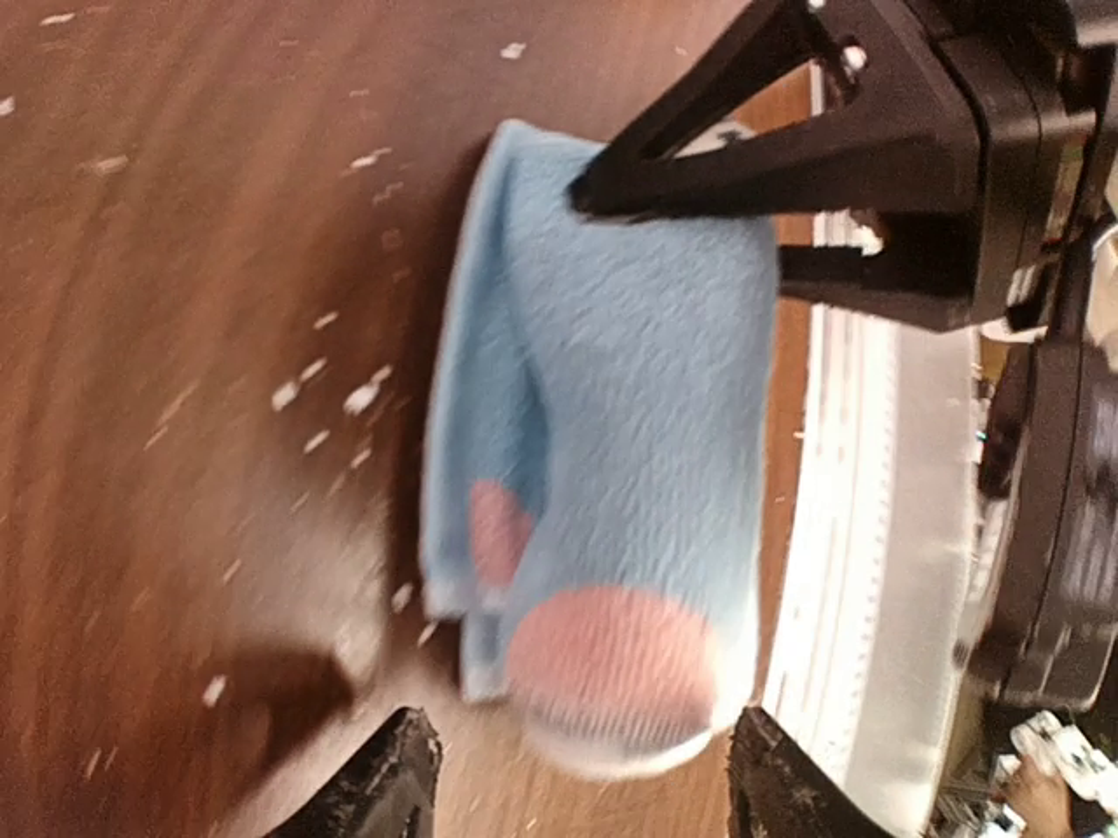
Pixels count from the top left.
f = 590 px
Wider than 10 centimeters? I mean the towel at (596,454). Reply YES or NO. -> NO
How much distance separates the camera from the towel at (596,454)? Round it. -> about 10 centimeters
